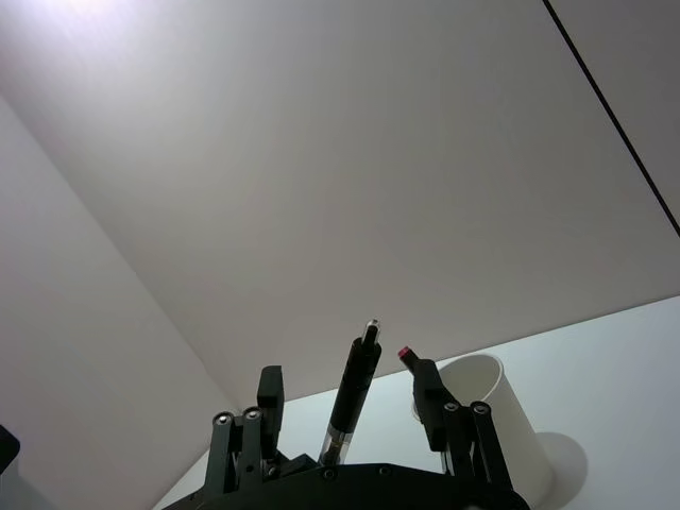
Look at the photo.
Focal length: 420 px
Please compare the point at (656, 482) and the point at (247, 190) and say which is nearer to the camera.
Between the point at (656, 482) and the point at (247, 190), the one closer to the camera is the point at (656, 482).
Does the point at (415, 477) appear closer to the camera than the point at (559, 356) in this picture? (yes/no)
Yes.
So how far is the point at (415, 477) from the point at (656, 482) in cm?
The vector from the point at (415, 477) to the point at (656, 482) has a length of 32.3 centimeters.
